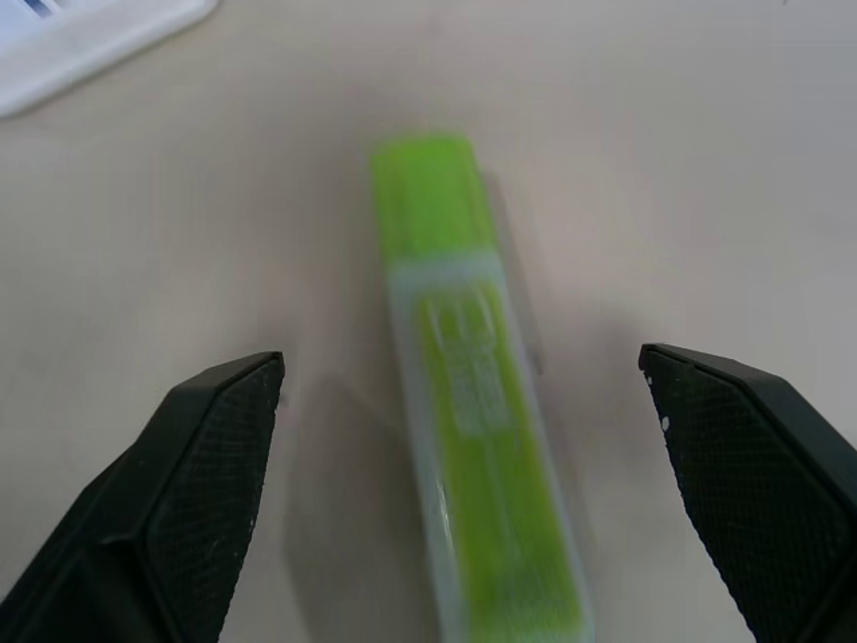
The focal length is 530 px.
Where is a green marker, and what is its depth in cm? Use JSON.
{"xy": [506, 576], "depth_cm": 8.5}
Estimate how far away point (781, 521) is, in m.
0.064
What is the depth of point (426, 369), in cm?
9.8
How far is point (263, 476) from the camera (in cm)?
8.7
